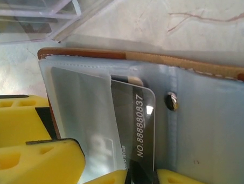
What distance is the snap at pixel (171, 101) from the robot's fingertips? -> Approx. 42 mm.
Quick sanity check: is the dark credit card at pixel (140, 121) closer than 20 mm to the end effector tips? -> No.
